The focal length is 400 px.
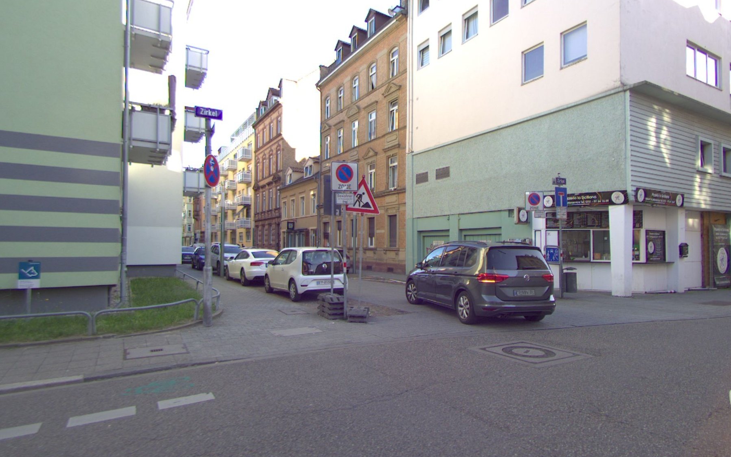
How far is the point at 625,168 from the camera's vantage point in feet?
41.5

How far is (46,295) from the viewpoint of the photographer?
772 cm

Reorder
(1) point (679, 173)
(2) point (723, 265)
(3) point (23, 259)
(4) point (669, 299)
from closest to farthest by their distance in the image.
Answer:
(3) point (23, 259) < (4) point (669, 299) < (1) point (679, 173) < (2) point (723, 265)

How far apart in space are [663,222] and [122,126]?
684 inches

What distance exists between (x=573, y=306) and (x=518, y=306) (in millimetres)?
3917

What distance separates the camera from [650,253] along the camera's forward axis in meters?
14.6

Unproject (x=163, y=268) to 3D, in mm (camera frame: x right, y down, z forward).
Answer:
(-8685, 1642, 17154)

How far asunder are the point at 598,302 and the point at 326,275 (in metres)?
7.42

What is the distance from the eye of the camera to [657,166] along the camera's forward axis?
534 inches

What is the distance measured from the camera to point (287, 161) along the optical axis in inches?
1609

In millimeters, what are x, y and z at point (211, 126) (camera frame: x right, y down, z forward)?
(-2860, -1824, 7408)

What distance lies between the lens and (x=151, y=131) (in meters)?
10.2

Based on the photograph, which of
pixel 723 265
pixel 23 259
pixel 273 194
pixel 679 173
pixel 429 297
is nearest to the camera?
pixel 23 259

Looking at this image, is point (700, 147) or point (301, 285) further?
point (700, 147)

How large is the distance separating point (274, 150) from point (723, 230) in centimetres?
3600

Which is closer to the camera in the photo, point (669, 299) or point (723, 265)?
point (669, 299)

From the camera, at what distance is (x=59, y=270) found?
768 centimetres

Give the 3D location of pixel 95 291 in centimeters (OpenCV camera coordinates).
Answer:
(-553, 123, 814)

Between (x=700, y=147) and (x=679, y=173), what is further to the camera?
(x=700, y=147)

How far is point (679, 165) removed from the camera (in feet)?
47.2

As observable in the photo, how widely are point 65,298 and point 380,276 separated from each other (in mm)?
13356

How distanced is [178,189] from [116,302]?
9811mm

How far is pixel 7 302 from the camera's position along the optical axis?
730 cm
